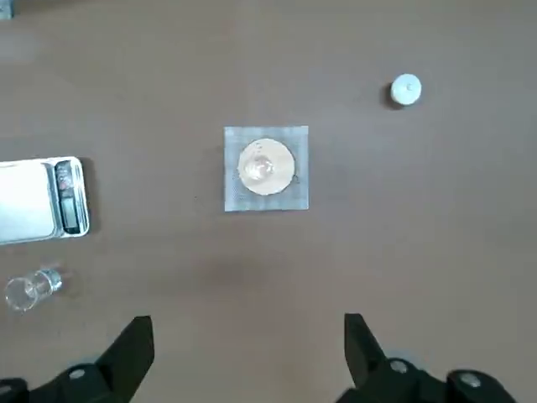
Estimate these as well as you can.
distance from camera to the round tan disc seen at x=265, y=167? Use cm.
48.2 cm

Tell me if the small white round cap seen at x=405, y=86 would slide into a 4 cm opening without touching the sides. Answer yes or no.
No

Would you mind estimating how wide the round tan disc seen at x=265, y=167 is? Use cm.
8.4 cm

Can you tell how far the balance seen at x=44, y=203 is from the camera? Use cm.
58.9 cm

